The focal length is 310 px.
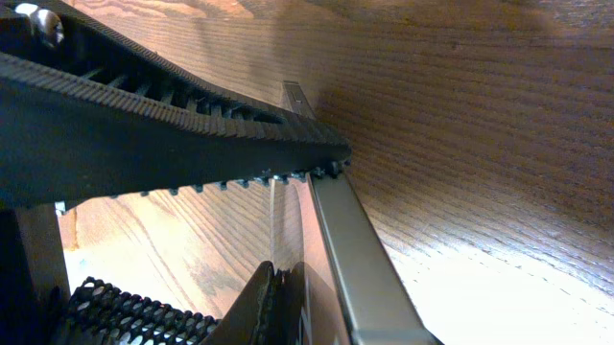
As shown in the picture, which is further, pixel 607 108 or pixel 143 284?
pixel 143 284

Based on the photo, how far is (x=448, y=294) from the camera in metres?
0.127

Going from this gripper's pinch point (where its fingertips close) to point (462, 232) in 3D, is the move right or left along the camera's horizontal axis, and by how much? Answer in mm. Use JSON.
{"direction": "right", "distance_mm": 62}

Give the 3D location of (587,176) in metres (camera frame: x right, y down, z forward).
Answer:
(0.087, 0.002, 0.095)

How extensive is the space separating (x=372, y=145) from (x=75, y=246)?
0.742 metres

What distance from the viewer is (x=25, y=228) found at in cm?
7.9

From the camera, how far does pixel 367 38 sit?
0.144 metres

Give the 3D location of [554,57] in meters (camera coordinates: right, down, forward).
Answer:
(0.080, -0.036, 0.098)

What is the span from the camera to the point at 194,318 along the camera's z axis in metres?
0.110

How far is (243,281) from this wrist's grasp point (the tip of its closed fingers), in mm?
149

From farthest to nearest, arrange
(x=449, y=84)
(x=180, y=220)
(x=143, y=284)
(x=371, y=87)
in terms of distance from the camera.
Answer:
(x=143, y=284), (x=180, y=220), (x=371, y=87), (x=449, y=84)

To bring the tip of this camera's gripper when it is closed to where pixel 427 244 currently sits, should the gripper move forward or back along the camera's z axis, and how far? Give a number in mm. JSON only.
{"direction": "forward", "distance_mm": 37}

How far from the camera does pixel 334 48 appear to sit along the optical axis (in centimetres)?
15.7

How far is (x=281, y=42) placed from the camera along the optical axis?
18.3cm

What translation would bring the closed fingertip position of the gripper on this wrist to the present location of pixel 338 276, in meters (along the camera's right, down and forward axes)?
(0.006, -0.018, -0.044)

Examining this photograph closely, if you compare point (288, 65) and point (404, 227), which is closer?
point (404, 227)

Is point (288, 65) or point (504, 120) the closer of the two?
point (504, 120)

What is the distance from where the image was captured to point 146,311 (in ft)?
0.354

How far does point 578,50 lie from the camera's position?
9.4 cm

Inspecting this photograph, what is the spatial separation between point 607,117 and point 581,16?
3.1 cm

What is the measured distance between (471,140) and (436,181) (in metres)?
0.021

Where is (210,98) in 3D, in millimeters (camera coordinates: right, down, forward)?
(-20, -15, 66)

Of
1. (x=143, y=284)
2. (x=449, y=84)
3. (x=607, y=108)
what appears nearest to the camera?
(x=607, y=108)

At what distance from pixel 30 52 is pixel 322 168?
60mm

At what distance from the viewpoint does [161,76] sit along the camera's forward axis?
66mm

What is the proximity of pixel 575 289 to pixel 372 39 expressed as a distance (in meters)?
0.121
